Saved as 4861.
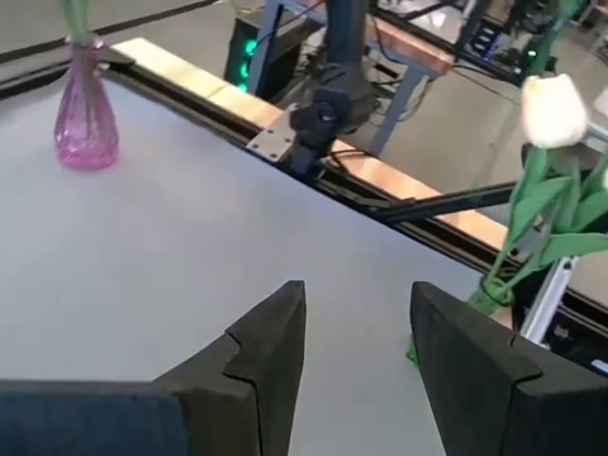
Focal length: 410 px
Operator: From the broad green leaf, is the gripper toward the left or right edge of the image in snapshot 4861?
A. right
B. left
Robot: B. left
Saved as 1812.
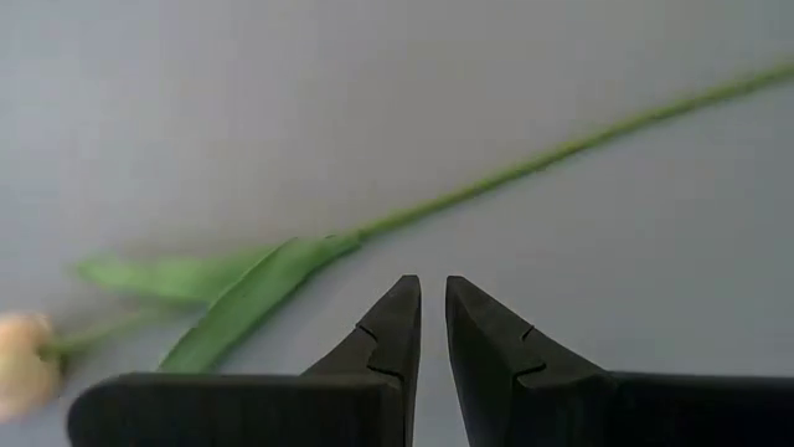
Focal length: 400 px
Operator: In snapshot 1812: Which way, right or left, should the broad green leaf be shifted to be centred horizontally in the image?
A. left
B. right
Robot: B. right
